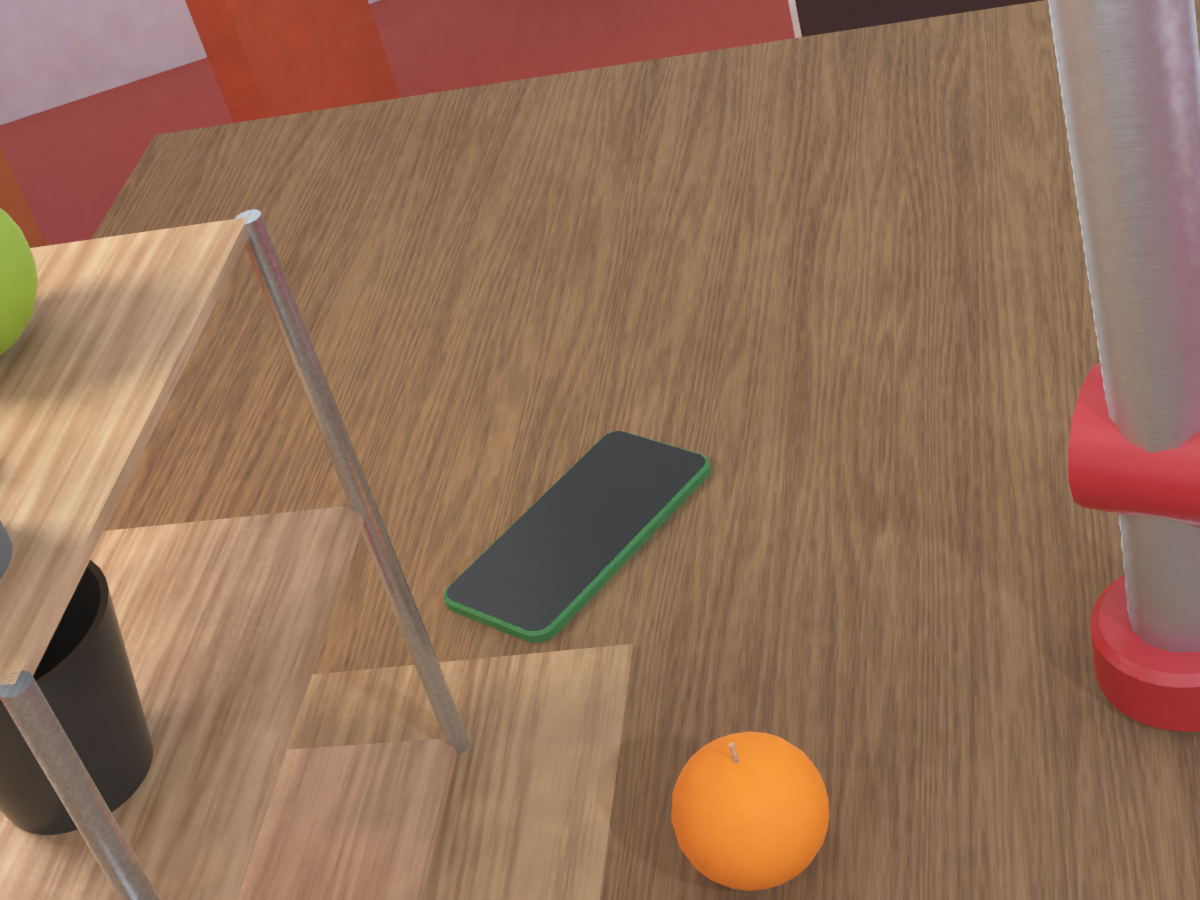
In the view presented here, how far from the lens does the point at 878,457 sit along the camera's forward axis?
3.381 ft

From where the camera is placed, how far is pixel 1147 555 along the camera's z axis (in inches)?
31.49

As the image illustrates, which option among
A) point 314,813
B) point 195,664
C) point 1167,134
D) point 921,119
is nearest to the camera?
point 1167,134

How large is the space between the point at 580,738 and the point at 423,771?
0.076 metres

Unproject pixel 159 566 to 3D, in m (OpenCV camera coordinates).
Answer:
(-0.191, 0.051, 0.838)

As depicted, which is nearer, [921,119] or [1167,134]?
[1167,134]

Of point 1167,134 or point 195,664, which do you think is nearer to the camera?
point 1167,134

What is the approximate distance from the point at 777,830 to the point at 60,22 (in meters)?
2.962

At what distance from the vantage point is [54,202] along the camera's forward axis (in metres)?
3.185

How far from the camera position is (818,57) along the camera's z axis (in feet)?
4.605

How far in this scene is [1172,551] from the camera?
0.791m

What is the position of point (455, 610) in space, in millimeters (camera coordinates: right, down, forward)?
(-75, 84, 1008)

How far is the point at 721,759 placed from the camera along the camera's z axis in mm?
803

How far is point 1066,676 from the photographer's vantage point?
87.7 cm

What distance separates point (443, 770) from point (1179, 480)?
1.198 ft

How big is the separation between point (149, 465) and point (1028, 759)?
592 mm

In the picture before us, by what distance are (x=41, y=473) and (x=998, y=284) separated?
0.650 metres

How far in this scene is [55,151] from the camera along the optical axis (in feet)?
10.967

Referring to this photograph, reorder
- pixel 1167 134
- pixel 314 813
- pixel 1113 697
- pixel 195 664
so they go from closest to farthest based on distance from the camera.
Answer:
pixel 1167 134 < pixel 195 664 < pixel 1113 697 < pixel 314 813

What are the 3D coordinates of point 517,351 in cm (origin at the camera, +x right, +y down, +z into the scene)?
(-5.1, -6.1, 119.3)

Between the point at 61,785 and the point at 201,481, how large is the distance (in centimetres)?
59.7

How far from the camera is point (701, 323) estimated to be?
1169 millimetres
